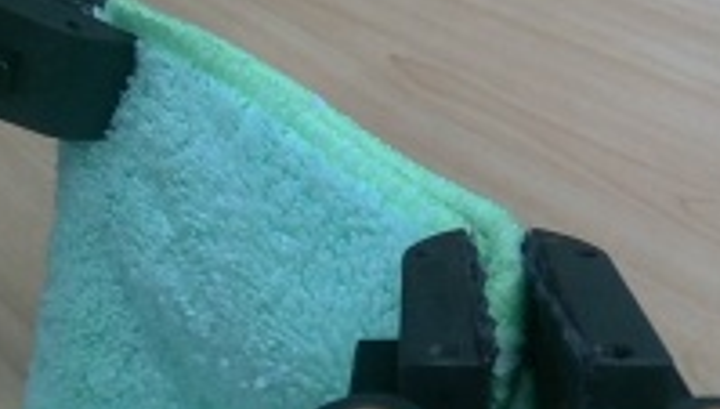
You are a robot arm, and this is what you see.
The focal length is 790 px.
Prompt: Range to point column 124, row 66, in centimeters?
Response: 14.5 cm

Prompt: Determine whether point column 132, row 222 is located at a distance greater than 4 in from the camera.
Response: yes

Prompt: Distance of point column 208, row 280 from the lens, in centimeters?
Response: 12.8 cm

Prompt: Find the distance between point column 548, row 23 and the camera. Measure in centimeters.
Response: 31.0 cm

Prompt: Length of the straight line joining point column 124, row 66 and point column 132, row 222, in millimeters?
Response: 28 mm

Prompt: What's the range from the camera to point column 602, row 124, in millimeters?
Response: 264 mm

